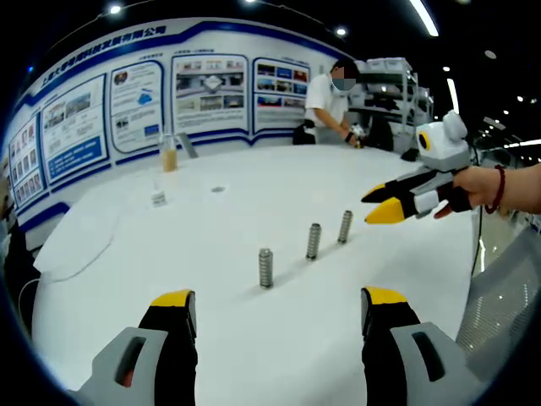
**Could you estimate how far the point at <412, 123> is from the camera? Tell me briefly.**
7.1 feet from the camera.

**Where along the depth axis is the person located at <325, 96>, counting from the camera? Tell me briefly.**
About 4.0 feet from the camera.

**Please identify which of the point at <314, 230> and the point at <277, 104> is nearest the camera. Tell me briefly.**
Going with the point at <314, 230>.

**How far is the point at <144, 154> from where the picture was taken? Tell me briefly.**
Estimated at 5.2 feet.

**Do you think the point at <149, 163> or the point at <221, 329> is closer to the camera? Answer in a sentence.**
The point at <221, 329> is in front.

**Quick one: depth of the point at <235, 263>? Tell me briefly.**
Around 0.8 feet.

